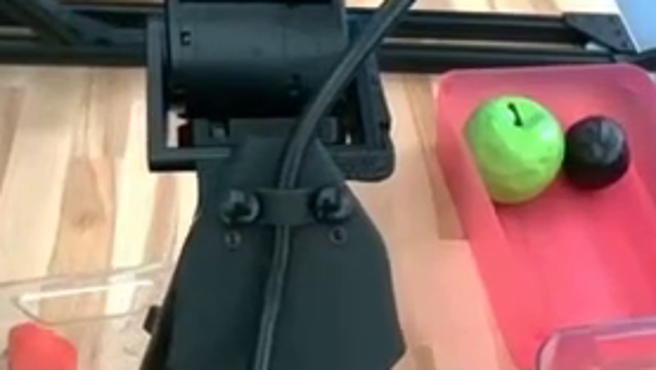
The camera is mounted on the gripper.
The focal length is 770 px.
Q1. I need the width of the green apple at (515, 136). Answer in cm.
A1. 7.2

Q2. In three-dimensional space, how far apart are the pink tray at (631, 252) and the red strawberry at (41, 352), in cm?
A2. 43.3

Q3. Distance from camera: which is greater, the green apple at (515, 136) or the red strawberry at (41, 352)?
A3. green apple

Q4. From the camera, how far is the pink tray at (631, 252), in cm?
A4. 60.6

